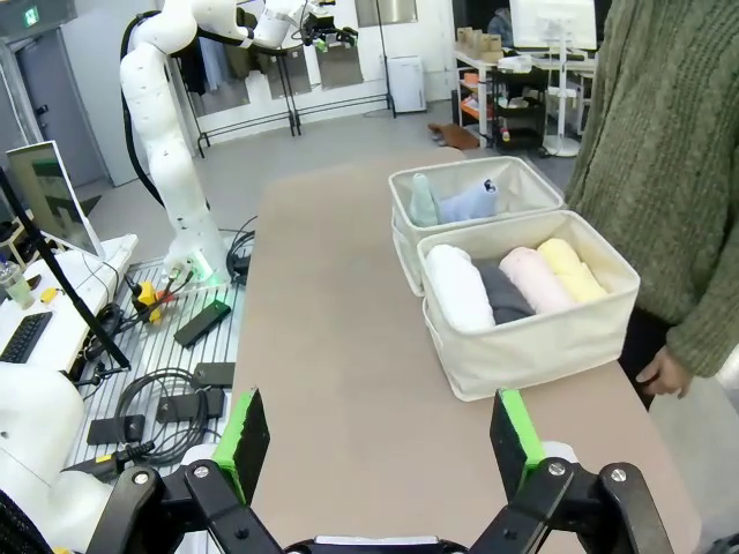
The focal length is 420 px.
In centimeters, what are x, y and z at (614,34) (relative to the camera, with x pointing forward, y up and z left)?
(50.1, 40.6, -39.2)

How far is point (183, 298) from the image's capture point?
1.058 meters

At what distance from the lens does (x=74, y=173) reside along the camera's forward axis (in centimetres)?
347.1

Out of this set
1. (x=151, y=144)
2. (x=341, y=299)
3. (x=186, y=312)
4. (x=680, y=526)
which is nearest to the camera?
(x=680, y=526)

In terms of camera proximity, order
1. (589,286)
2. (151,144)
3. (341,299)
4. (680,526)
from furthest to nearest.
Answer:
(151,144) > (341,299) > (589,286) > (680,526)

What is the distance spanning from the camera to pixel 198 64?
3.614 metres

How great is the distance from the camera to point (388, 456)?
1.695ft

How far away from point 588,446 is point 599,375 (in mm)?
122

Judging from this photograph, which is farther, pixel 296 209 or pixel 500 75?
pixel 500 75

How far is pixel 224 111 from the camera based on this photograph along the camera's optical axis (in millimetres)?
4077

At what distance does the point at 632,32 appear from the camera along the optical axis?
46.5 cm

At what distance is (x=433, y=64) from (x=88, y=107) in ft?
11.945

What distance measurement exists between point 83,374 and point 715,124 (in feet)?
4.366

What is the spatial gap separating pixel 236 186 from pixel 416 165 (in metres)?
2.503

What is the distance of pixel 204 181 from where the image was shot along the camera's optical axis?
136.69 inches

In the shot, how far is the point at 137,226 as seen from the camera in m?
3.046

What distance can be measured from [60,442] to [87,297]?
2.678ft

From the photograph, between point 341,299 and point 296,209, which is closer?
point 341,299

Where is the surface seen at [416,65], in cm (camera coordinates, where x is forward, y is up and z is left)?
(377.3, 221.9, -46.0)

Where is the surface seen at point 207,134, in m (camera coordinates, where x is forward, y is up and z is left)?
(4.161, 1.677, 1.791)

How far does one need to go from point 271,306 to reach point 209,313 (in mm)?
303

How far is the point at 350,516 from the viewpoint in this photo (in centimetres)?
45.9

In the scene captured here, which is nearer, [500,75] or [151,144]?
[151,144]
